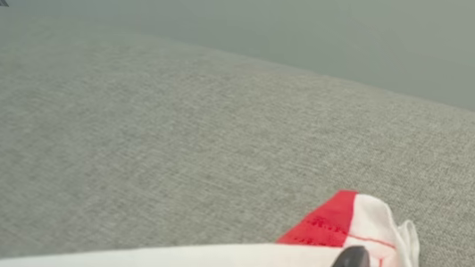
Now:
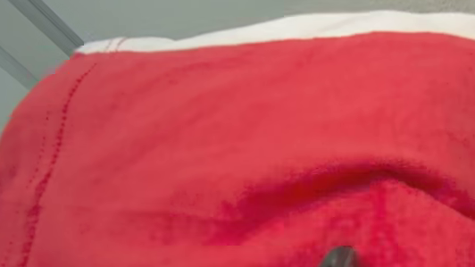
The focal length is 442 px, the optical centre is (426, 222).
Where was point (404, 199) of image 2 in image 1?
moved
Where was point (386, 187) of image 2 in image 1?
moved
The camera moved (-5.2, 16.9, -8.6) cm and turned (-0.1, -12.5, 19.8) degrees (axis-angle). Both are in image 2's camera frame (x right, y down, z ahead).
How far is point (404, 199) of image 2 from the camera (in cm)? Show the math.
In image 1: it moved, so can't triangulate
Depth by eye ~ 11.2 cm
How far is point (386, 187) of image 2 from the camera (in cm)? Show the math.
In image 1: it moved, so can't triangulate
Depth by eye ~ 11.5 cm
